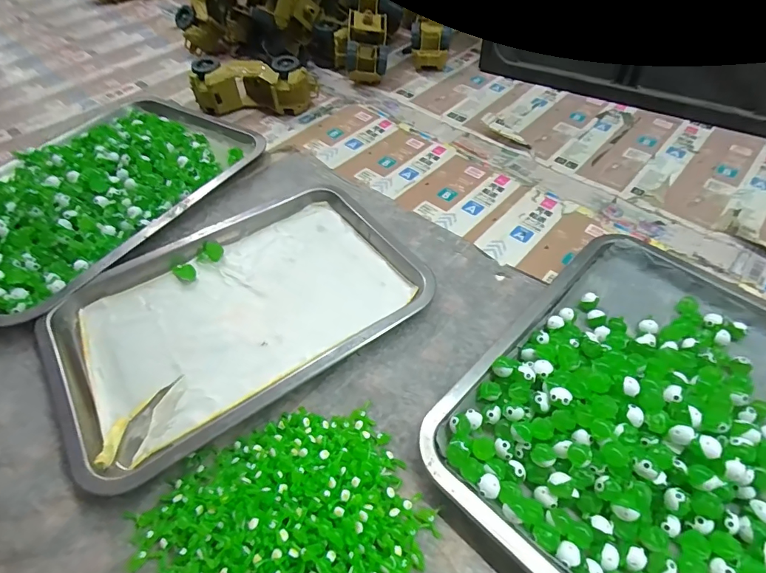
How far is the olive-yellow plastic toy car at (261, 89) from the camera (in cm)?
61.8
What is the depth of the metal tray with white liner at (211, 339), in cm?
39.0
